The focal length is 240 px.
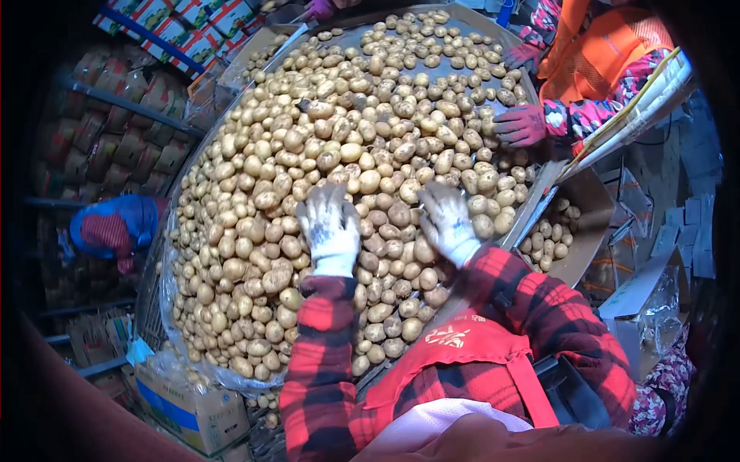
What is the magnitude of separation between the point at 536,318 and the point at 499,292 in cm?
9.1

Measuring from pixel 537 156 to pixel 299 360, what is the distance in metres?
0.779

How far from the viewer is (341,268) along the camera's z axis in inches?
14.83

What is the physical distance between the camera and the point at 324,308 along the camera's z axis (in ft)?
1.133

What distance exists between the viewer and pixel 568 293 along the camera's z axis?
0.273 meters

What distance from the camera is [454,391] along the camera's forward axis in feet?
0.626

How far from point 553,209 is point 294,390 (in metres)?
0.939

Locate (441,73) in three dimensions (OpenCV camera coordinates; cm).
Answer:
(22.5, -52.6, 60.1)

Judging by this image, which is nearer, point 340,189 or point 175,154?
point 340,189

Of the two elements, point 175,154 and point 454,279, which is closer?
point 454,279

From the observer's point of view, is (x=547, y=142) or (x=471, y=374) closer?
(x=471, y=374)

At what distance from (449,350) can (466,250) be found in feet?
0.746

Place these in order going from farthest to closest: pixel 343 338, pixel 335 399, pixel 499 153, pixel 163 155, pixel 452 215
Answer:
1. pixel 163 155
2. pixel 499 153
3. pixel 452 215
4. pixel 343 338
5. pixel 335 399

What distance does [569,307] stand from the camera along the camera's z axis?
0.233m

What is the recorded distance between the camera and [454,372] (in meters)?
0.230

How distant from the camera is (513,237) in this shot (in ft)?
1.610

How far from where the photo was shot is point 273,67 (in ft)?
2.061

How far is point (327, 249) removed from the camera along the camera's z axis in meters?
0.376

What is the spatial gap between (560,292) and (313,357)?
0.410 m

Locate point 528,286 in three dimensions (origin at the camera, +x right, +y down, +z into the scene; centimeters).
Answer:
(26.5, 8.3, 32.9)

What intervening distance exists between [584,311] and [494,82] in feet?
2.297

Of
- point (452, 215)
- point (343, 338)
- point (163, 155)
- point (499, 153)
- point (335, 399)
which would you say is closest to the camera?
point (335, 399)

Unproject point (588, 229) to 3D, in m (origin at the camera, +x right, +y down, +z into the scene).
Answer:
(0.749, -0.029, 0.554)
